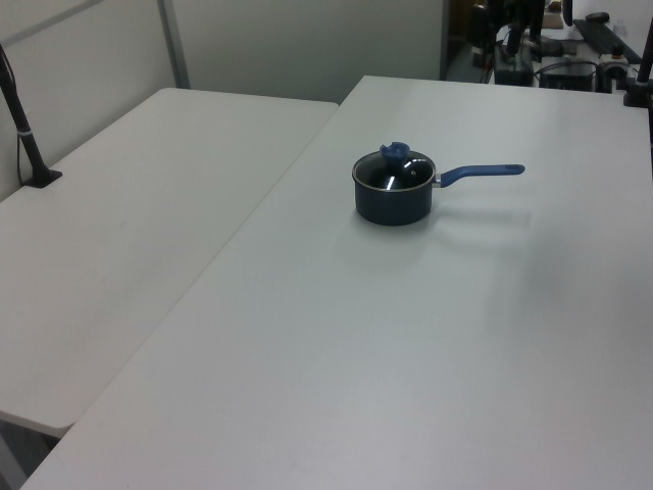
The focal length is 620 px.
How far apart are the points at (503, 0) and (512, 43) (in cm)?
11.4
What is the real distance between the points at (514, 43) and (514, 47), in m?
0.007
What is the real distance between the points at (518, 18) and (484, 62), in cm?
9.1
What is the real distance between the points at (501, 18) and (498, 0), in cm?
3.1
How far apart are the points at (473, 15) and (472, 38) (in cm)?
3.5
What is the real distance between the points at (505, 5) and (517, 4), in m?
0.035
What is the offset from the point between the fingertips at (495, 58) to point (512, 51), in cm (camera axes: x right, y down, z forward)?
3.6, -1.8, 1.8
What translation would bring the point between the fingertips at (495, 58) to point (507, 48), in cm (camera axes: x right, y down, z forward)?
2.8, -2.5, 2.3
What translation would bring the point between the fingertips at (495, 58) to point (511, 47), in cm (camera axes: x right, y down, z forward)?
3.3, -2.5, 1.6
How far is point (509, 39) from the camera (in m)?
1.094
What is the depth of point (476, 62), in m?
1.046
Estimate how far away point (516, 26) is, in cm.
107.6
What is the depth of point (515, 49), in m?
1.094
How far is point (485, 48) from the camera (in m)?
1.030
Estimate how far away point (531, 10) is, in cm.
106.1
